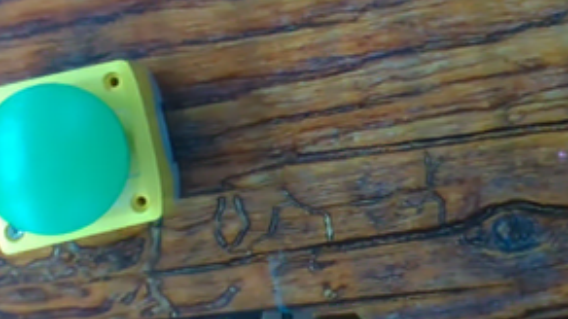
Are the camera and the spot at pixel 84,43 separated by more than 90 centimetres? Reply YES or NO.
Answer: NO.
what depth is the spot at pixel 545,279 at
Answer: 43.3 centimetres.
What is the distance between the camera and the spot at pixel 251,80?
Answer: 43.1 centimetres.
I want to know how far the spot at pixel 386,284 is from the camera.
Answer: 43.4 centimetres.
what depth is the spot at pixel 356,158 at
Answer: 43.2 centimetres.
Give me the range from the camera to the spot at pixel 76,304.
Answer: 43.6 centimetres.
